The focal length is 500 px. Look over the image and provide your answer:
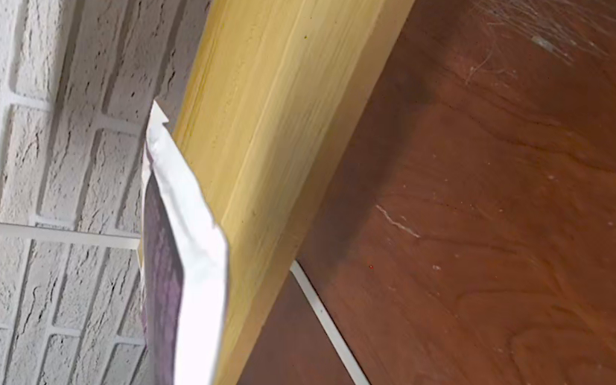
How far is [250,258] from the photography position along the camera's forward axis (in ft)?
0.77

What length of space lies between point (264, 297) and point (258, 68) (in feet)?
0.36

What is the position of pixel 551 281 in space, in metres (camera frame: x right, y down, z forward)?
(0.122, 0.044, 0.305)

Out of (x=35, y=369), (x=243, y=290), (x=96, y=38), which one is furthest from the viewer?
(x=35, y=369)

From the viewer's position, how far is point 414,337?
37.0 cm

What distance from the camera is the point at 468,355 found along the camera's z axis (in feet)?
1.10

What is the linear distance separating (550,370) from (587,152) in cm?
10.7

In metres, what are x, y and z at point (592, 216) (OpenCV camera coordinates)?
(0.136, 0.011, 0.296)

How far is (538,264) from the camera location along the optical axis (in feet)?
1.02

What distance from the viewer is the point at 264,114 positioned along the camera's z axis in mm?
246

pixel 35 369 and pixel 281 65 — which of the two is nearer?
pixel 281 65

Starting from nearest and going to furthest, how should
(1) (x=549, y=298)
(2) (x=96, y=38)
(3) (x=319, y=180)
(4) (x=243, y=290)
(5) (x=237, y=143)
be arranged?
1. (3) (x=319, y=180)
2. (4) (x=243, y=290)
3. (5) (x=237, y=143)
4. (1) (x=549, y=298)
5. (2) (x=96, y=38)

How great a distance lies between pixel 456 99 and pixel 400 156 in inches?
2.22

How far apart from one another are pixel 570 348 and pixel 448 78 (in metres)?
0.18

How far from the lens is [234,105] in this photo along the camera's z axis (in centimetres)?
28.1

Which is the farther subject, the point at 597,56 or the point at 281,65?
the point at 597,56

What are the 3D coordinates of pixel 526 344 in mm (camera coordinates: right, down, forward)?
(112, 77, 308)

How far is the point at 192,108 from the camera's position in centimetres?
34.5

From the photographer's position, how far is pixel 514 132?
0.34 m

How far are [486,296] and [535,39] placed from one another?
5.70 inches

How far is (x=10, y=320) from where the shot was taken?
0.58 metres

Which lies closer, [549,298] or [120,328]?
[549,298]

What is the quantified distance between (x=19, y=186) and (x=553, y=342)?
47.6 cm
